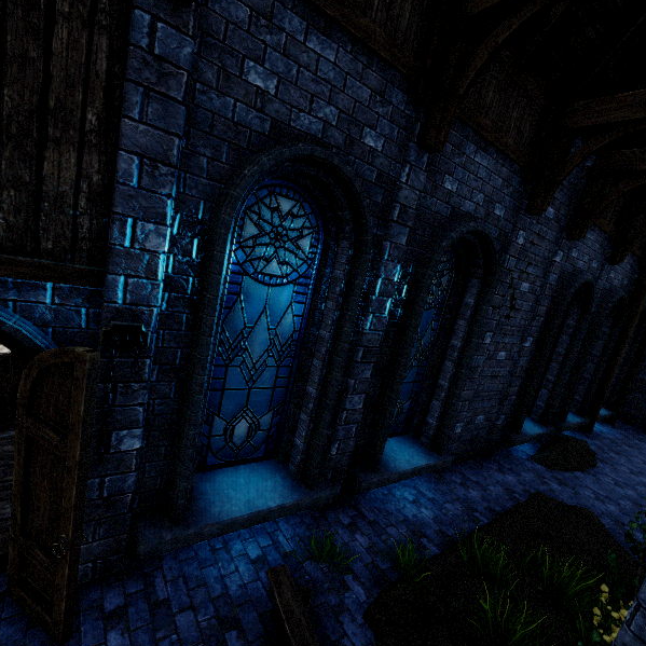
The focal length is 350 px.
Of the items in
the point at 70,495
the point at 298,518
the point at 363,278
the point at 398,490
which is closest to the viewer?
the point at 70,495

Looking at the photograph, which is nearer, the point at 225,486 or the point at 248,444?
the point at 225,486

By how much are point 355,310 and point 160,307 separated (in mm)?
2162

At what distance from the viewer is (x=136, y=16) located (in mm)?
2573

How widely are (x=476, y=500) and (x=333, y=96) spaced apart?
6882mm

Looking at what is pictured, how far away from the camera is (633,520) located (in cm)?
688

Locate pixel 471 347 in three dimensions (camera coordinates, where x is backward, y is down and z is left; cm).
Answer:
(-611, 45, -266)

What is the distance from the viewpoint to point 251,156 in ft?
10.8

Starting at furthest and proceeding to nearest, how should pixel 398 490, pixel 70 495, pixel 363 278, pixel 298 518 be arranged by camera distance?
pixel 398 490
pixel 298 518
pixel 363 278
pixel 70 495

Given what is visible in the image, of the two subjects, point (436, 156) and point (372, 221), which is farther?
point (436, 156)

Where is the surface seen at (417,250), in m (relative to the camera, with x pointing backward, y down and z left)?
(-4.99, -1.03, -1.37)

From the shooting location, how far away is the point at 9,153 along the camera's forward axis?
8.17ft

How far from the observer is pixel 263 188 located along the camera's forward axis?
154 inches

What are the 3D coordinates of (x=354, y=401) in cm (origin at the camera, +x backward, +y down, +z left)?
(-501, 116, -46)

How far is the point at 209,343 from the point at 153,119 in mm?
1900

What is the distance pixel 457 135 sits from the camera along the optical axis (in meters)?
4.81

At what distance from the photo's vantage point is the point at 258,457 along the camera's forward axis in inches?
192

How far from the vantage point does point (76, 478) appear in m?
2.63

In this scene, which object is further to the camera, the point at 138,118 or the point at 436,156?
the point at 436,156

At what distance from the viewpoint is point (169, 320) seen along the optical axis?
3.33m

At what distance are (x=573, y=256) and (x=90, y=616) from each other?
33.6 feet

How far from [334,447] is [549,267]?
611cm

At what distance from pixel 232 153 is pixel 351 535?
5036mm
